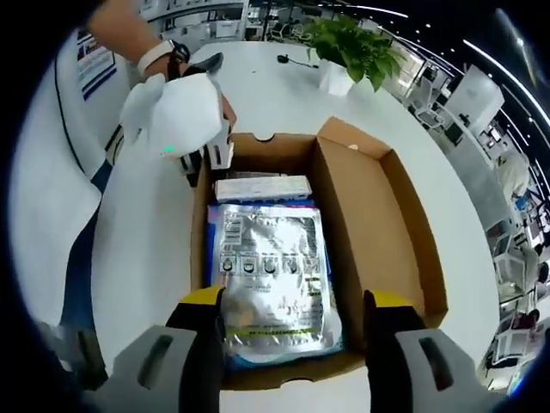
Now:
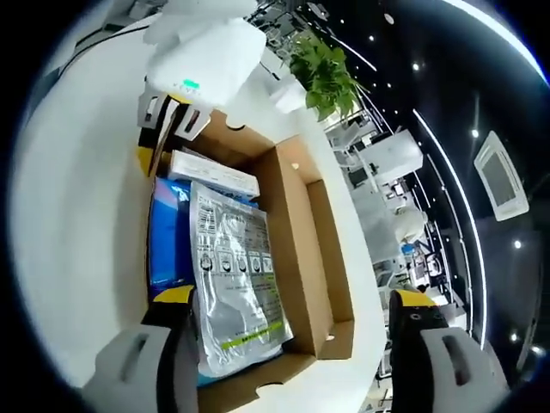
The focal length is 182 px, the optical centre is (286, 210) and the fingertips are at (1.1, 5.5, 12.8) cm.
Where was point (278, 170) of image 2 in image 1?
[323, 161]
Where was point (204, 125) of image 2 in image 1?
[230, 151]
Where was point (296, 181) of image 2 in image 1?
[360, 161]
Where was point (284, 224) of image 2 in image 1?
[337, 216]
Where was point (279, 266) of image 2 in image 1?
[338, 259]
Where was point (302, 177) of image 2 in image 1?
[369, 155]
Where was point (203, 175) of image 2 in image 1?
[245, 193]
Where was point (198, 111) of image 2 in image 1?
[216, 145]
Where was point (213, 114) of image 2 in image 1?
[235, 139]
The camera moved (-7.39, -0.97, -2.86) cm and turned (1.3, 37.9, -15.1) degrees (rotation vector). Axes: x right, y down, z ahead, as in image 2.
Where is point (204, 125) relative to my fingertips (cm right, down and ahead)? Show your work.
In image 1: (230, 151)
Lens distortion: large, but it mostly cancels out here
Without the rotation = (230, 151) rotated by (-1.3, -37.9, 15.1) degrees = (67, 81)
Shift in x = 67 - 204 = -137 px
Pixels from centre = 67 - 286 = -219 px
Depth = (focal length * move right - pixels from centre * move ahead) / shift = (182 * (-7.39) - (-219) * (-2.86)) / (-137) = (-1344.98 - 626.34) / (-137) = -1971.32 / (-137) = 14.4 cm
Right of the camera: about -7.6 cm
Down from the camera: about -7.9 cm
Offset = (right, down, depth) - fingertips = (-7.6, -7.9, 14.4) - (1.1, 5.5, 12.8) = (-8.7, -13.4, 1.6) cm
Between the fingers? no
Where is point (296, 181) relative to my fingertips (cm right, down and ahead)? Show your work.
In image 1: (360, 161)
Lens distortion: too large to triangulate
Estimated depth: about 30.8 cm
Right of the camera = (x - centre x) * depth / focal length = (296 - 286) * 30.8 / 182 = 1.7 cm
Down from the camera = (y - centre y) * depth / focal length = (181 - 210) * 30.8 / 182 = -4.9 cm
Offset = (right, down, depth) - fingertips = (1.7, -4.9, 30.8) - (1.1, 5.5, 12.8) = (0.6, -10.4, 18.0) cm
Between the fingers? no
